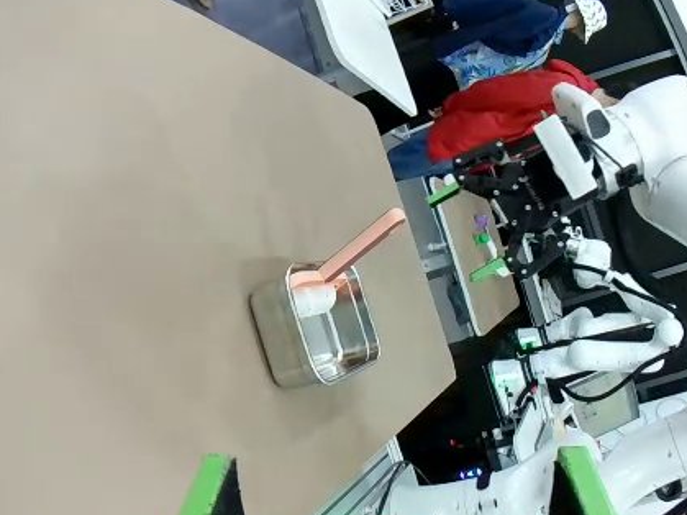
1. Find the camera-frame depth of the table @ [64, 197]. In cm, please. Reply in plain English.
The table @ [64, 197] sits 41.9 cm from the camera.
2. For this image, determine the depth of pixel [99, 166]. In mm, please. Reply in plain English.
In camera coordinates, pixel [99, 166] has a depth of 463 mm.
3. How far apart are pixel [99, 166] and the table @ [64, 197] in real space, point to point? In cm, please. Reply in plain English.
The Euclidean distance from pixel [99, 166] to the table @ [64, 197] measures 5.4 cm.
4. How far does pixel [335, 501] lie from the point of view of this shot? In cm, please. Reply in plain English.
The camera sees pixel [335, 501] at a depth of 88.4 cm.
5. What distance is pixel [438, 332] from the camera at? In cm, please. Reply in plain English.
The distance between the lens and pixel [438, 332] is 114.8 cm.
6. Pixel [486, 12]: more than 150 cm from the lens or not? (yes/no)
yes
